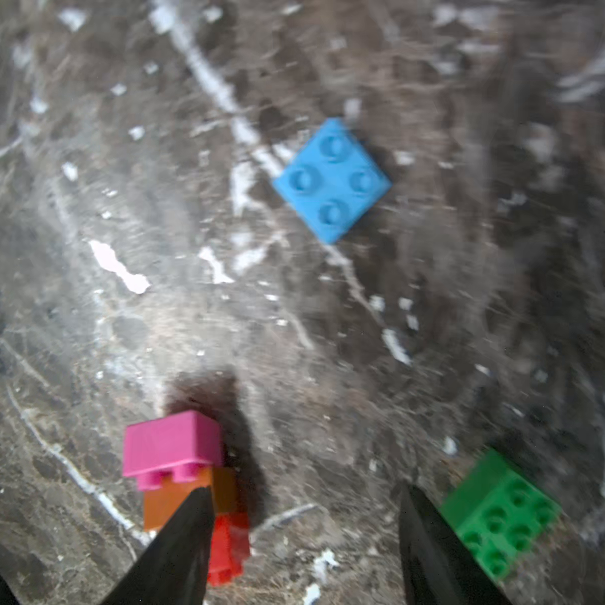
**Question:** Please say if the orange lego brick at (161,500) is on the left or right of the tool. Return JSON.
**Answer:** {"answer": "left"}

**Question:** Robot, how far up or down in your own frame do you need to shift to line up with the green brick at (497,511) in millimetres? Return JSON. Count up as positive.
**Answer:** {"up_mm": -63}

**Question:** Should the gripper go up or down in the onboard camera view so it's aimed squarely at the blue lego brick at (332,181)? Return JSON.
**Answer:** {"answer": "up"}

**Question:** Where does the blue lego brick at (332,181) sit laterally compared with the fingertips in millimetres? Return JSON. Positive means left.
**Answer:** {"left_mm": -12}

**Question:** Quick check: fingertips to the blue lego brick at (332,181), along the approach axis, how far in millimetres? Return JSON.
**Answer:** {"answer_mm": 77}

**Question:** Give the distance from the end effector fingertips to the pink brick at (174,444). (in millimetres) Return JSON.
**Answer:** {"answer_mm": 68}

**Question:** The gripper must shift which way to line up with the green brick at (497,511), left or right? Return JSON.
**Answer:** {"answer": "right"}

